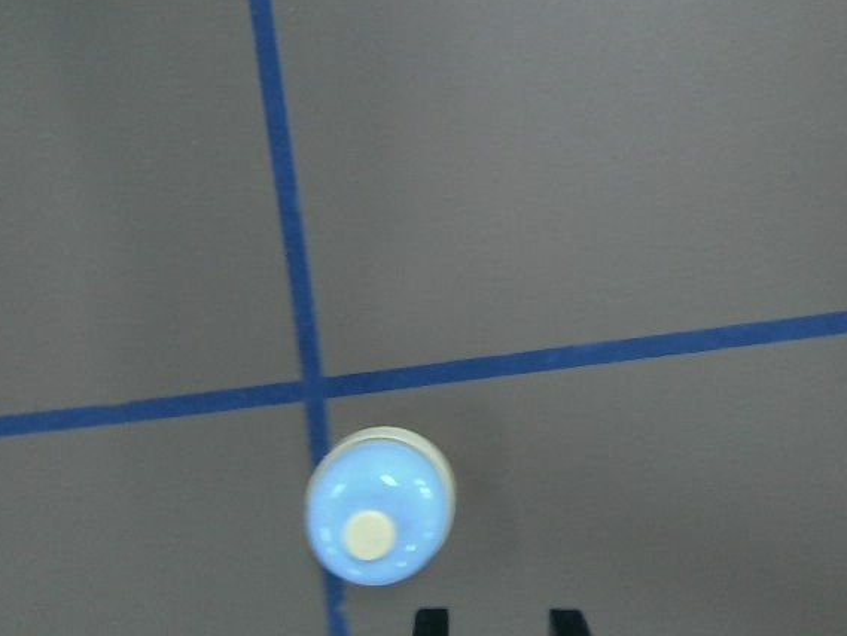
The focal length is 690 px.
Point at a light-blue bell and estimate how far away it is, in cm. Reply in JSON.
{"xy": [380, 495], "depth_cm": 27.9}
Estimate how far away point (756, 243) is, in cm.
30.1
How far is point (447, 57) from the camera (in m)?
0.306
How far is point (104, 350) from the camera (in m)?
0.321
